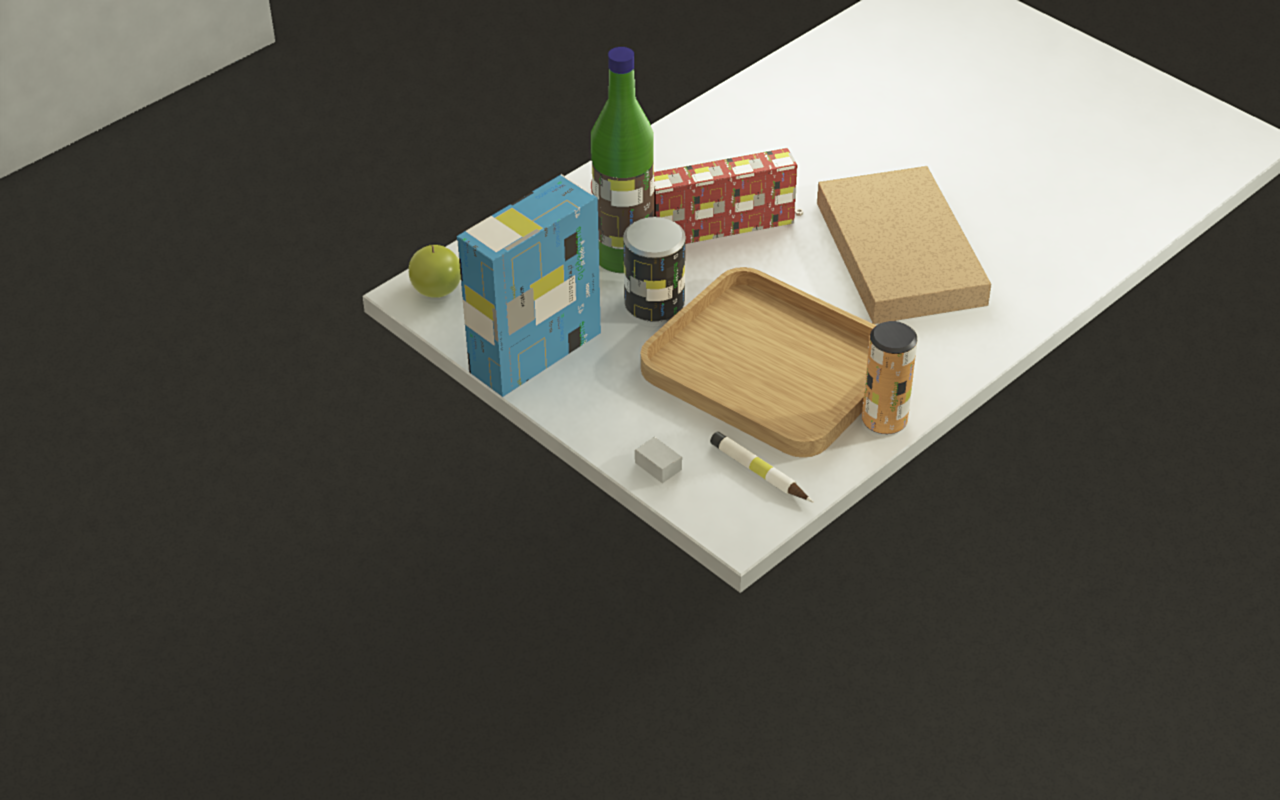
Q1. I'm checking: the tray at pixel [764, 361] further than 400 cm from the camera? Return a boolean.
A1. false

Q2. How far is the box at pixel [729, 195] from me, looking through this camera in cm?
A2. 254 cm

Q3. Say which is more distant from the camera: the spot at [1045, 362] or the bottle at pixel [621, 161].
A3. the spot at [1045, 362]

Q4. Estimate, in the real 3D scene, the distance from the bottle at pixel [621, 161] to the spot at [687, 95]. [cm]
A4. 153 cm

Q5. Is the spot at [687, 95] more remote from the camera than the can at pixel [889, 377]? Return a boolean.
A5. true

Q6. Compute the depth difference, the spot at [542, 139] minus the spot at [948, 135]. [cm]
A6. 108 cm

Q7. What's the depth to the spot at [980, 298] in cm?
A7. 247 cm

Q8. What margin of depth does the spot at [590, 659] have over the spot at [861, 348] in cm?
A8. 49 cm

